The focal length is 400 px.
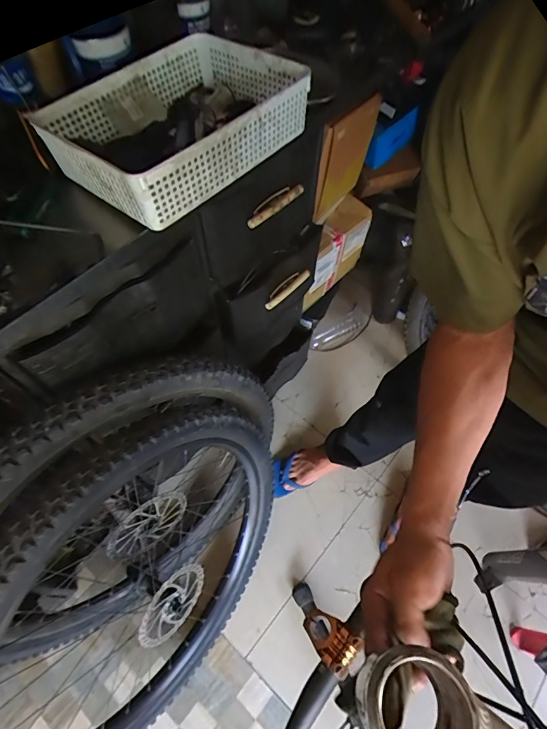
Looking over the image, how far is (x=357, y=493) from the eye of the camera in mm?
1211

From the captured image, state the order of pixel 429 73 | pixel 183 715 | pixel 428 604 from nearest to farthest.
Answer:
1. pixel 428 604
2. pixel 183 715
3. pixel 429 73

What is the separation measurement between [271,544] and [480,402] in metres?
0.868

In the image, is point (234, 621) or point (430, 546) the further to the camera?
point (234, 621)

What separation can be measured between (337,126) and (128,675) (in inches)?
53.33

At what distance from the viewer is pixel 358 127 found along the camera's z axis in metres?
0.910

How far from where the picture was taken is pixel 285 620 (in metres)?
1.061

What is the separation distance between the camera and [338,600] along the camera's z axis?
1077 millimetres

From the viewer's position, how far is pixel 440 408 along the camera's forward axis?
16.59 inches

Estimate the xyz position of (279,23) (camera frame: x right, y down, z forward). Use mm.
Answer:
(12, -697, 812)

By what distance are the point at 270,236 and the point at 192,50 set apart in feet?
1.065

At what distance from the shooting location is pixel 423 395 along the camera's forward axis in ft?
1.440

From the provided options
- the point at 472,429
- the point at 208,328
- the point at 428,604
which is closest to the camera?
the point at 428,604

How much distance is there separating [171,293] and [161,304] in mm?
24

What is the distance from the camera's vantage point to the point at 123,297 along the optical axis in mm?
573

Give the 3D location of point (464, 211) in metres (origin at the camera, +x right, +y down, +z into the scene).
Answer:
(0.136, -0.109, 0.283)

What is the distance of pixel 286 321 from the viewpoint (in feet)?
3.797

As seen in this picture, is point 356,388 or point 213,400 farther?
point 356,388

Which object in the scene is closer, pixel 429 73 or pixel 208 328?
pixel 208 328

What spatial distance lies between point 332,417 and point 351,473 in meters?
0.196

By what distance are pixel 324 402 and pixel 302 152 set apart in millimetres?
815

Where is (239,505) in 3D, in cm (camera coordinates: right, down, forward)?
(-9.8, 40.7, 114.7)

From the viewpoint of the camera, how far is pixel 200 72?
2.268 feet
